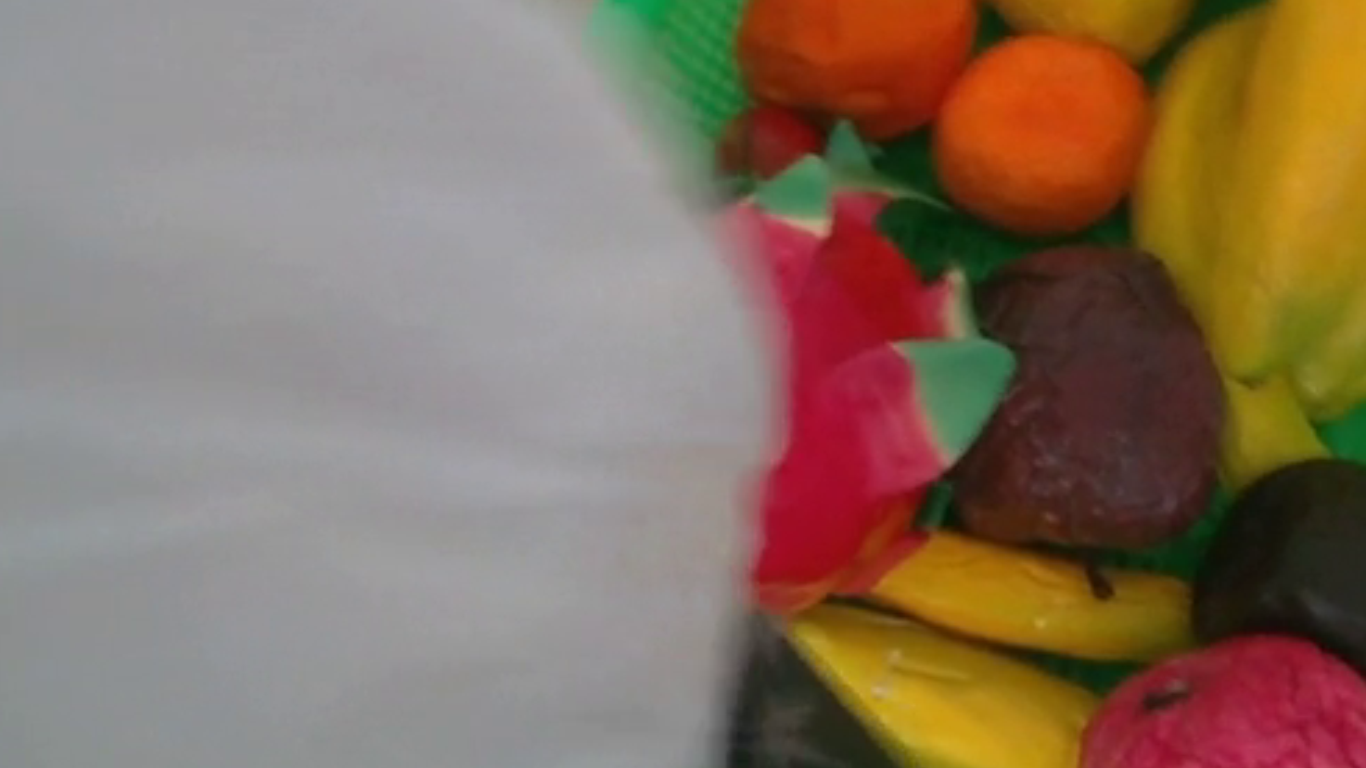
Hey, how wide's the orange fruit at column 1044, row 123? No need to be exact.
About 6cm.
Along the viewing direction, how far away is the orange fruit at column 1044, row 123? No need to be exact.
Looks like 32cm.
